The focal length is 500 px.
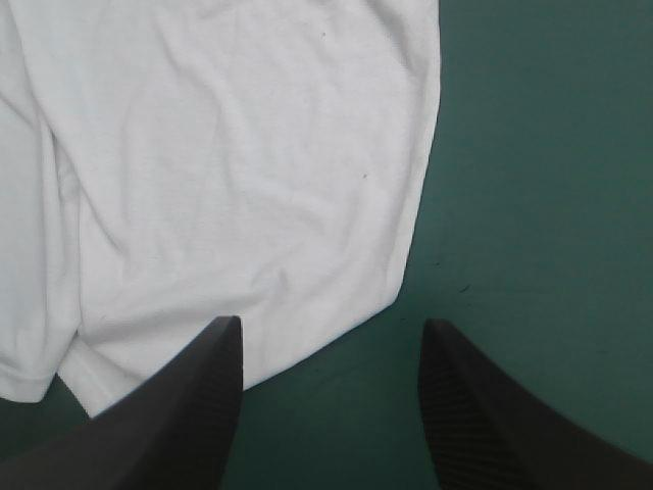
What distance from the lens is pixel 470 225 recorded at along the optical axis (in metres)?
0.33

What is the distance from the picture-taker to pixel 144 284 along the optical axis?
35.5 cm

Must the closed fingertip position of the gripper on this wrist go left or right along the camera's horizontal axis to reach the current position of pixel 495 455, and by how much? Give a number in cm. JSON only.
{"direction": "right", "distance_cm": 2.3}

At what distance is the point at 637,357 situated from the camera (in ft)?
0.99

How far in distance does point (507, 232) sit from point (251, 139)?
0.18 meters

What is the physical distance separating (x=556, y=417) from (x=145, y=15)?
0.40 meters

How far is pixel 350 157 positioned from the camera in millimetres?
346

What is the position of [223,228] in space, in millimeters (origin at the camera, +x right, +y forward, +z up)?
(-71, 354, -5)

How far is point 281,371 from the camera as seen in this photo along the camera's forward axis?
0.33 metres

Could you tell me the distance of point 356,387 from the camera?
0.33m

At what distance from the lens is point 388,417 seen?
321 millimetres

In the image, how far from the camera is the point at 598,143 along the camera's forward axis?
32.4 cm

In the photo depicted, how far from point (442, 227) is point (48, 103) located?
0.974ft

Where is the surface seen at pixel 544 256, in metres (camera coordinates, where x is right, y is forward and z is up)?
(0.138, 0.319, -0.022)

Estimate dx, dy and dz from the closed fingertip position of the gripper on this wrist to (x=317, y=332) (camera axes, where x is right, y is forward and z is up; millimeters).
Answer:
(-6, 208, -41)

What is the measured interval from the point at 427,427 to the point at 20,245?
13.09 inches

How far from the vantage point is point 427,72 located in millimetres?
340

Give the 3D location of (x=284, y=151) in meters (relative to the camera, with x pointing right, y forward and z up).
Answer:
(-0.029, 0.355, 0.049)

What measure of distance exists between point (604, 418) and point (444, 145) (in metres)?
0.19

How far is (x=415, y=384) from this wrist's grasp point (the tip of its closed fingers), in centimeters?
21.8

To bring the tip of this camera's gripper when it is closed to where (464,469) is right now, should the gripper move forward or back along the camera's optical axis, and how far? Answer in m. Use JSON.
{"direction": "back", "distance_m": 0.033}

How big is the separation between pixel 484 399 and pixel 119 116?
36.1 centimetres
